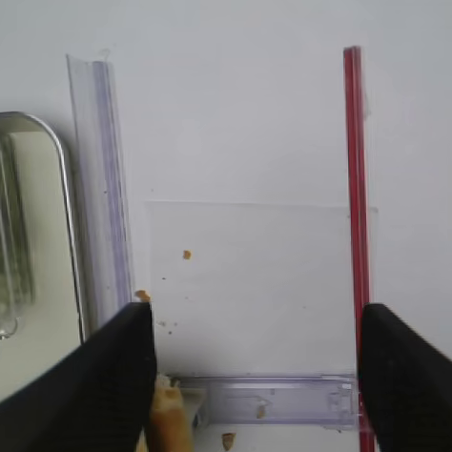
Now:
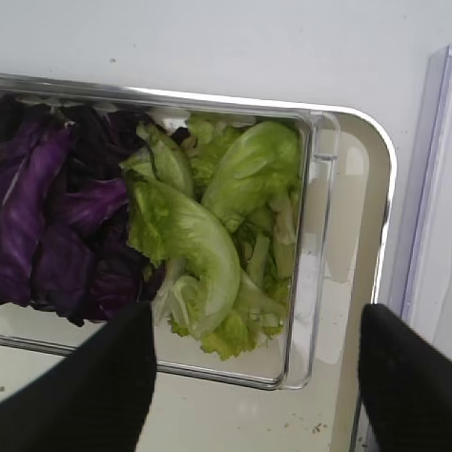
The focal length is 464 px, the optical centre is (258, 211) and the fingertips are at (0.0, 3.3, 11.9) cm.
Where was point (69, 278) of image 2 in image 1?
out of view
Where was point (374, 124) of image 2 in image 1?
[38, 120]
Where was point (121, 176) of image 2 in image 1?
out of view
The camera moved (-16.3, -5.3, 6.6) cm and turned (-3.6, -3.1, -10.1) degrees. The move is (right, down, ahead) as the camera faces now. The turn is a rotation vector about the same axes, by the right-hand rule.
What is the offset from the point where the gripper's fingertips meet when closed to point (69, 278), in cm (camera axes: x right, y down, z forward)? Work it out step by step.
Same point in image 1: out of view, so can't triangulate
Depth: about 25.3 cm
Right of the camera = (x - centre x) * depth / focal length = (69 - 258) * 25.3 / 464 = -10.3 cm
Down from the camera = (y - centre y) * depth / focal length = (278 - 211) * 25.3 / 464 = 3.7 cm
From the fingertips = (right, down, depth) - fingertips = (-10.3, 3.7, 25.3) - (0.0, 3.3, 11.9) = (-10.3, 0.4, 13.4) cm
Between the fingers? no
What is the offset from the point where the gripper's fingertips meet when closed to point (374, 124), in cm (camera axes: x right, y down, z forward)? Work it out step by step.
Same point in image 1: (38, 120)
Lens distortion: small
Without the rotation = (38, 120) rotated by (3.6, 3.1, 10.1) degrees = (86, 57)
Disparity in x = 86 - 374 = -288 px
Pixels from centre = 86 - 258 = -172 px
Depth = (focal length * move right - pixels from centre * move ahead) / disparity = (464 * (-16.3) - (-172) * 6.6) / (-288) = (-7563.2 - (-1135.2)) / (-288) = -6428 / (-288) = 22.3 cm
Right of the camera = (x - centre x) * depth / focal length = (374 - 258) * 22.3 / 464 = 5.6 cm
Down from the camera = (y - centre y) * depth / focal length = (124 - 211) * 22.3 / 464 = -4.2 cm
From the fingertips = (right, down, depth) - fingertips = (5.6, -4.2, 22.3) - (0.0, 3.3, 11.9) = (5.6, -7.5, 10.4) cm
Between the fingers? no
